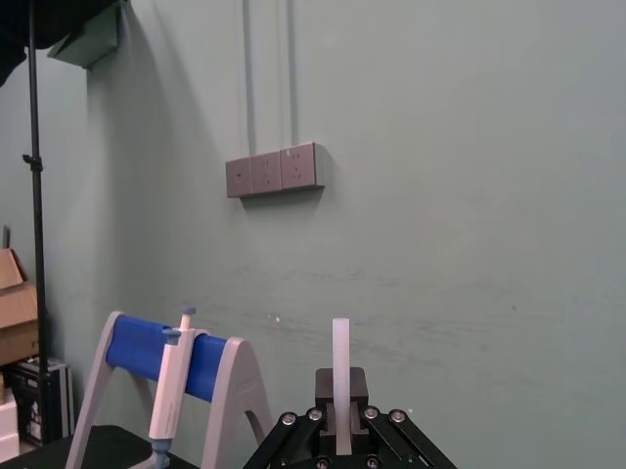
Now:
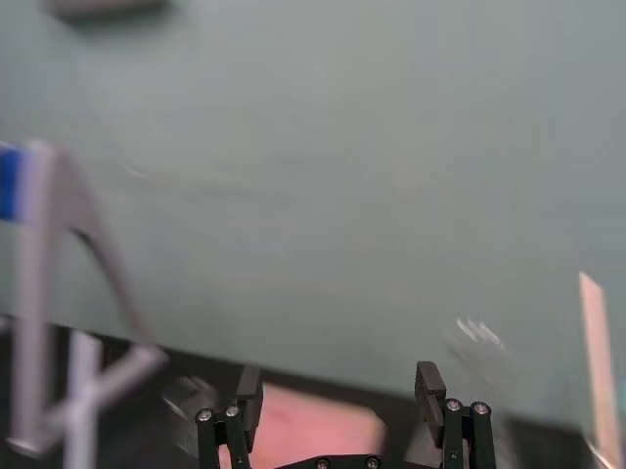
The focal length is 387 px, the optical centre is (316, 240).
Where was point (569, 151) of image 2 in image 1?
out of view
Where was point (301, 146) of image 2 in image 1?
[438, 315]
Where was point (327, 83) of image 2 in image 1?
[464, 261]
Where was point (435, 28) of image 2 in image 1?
[578, 218]
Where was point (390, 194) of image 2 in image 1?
[537, 375]
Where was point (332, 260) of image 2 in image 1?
[470, 436]
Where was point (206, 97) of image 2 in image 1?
[350, 264]
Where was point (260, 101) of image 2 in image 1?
[399, 271]
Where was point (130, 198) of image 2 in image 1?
[273, 344]
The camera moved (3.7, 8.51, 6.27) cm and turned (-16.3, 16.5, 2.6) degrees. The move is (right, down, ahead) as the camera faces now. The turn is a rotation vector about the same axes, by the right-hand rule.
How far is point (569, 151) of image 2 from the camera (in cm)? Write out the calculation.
Same point in image 1: out of view, so can't triangulate
Depth ≈ 51.8 cm
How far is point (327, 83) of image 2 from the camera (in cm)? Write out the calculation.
Same point in image 1: (464, 261)
Lens distortion: small
With the camera's turn undone = (464, 261) rotated by (16.3, -16.5, -2.6) degrees = (346, 147)
Disparity in y = 147 − 83 = 64 px
Pixels from centre = 147 − 240 = -93 px
Depth = (focal length × move down − pixels from centre × move ahead) ÷ disparity = (387 × 8.51 − (-93) × 6.27) ÷ 64 = (3293.37 − (-583.11)) ÷ 64 = 3876.48 ÷ 64 = 60.6 cm
